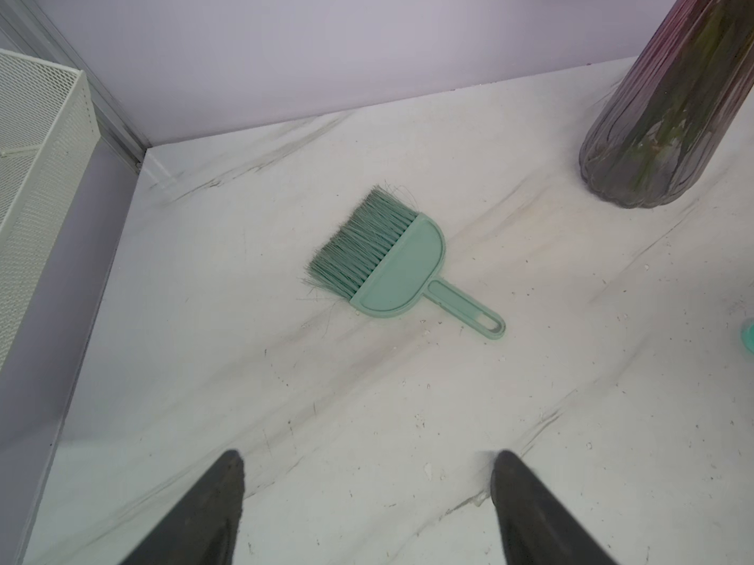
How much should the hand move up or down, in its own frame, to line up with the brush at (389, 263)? 72 millimetres down.
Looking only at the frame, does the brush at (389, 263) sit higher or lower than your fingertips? Higher.
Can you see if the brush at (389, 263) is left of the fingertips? No.
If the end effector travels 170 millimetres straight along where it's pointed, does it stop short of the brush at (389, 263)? Yes.
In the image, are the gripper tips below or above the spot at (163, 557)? Above.
